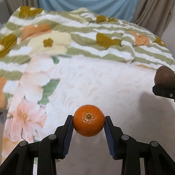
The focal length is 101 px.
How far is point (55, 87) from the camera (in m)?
0.208
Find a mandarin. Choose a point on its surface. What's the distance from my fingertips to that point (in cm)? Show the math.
Where the fingertips would meet: at (88, 119), depth ~ 13.1 cm
Mandarin: at (88, 123), depth ~ 9.7 cm
Ahead = object depth - fingertip depth = 9.7 - 13.1 = -3.4 cm
Right of the fingertips ~ 0.0 cm
Down from the fingertips ~ -0.5 cm
Total distance = sqrt(ahead**2 + right**2 + down**2) = sqrt((-3.4)**2 + 0.0**2 + (-0.5)**2) = 3.4 cm
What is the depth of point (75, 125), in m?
0.101
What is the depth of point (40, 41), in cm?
50.4
